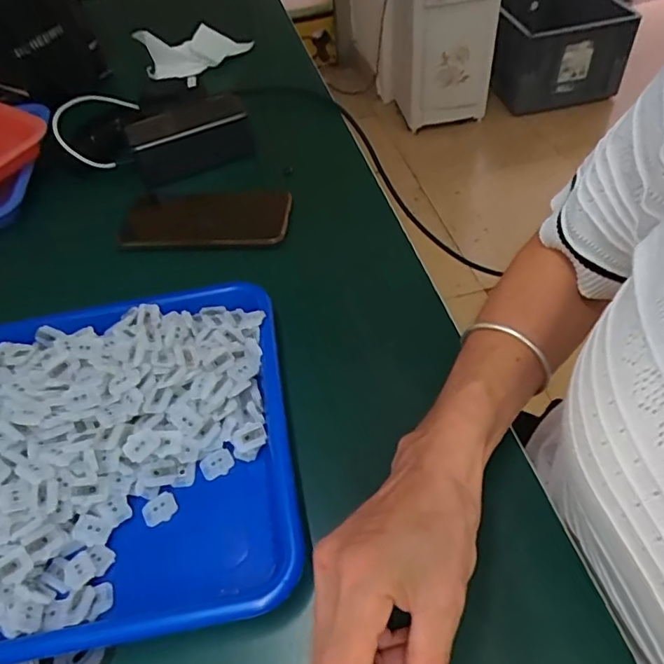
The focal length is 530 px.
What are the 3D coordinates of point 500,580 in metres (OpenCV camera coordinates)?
(0.095, 0.141, 0.300)

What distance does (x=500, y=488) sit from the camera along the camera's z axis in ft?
1.073

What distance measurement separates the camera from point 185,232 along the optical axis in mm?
601

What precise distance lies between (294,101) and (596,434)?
0.527 meters

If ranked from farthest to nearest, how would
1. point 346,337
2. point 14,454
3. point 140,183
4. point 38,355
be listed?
point 346,337, point 140,183, point 38,355, point 14,454

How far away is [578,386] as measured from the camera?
0.265 m

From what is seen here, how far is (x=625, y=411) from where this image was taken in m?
0.232

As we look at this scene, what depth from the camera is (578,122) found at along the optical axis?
1.746 metres

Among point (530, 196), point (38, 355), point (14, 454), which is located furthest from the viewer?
point (530, 196)

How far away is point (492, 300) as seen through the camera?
0.361 m

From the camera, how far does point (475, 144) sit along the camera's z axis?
173.6cm

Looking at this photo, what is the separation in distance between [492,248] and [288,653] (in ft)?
4.427

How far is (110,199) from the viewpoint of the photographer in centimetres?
64.8

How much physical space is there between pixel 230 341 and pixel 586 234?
0.248 meters

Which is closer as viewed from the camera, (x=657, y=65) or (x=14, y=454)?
(x=14, y=454)

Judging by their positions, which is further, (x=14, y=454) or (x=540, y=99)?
(x=540, y=99)

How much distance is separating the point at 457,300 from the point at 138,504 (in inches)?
43.61

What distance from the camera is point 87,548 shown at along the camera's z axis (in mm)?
329

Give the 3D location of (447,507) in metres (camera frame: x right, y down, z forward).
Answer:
(0.056, 0.085, 0.256)

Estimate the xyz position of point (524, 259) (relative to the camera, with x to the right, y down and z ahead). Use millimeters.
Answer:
(135, -51, 371)

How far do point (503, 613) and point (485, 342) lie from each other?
6.07 inches

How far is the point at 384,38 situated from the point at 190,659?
1.851 metres

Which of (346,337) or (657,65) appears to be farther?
(657,65)
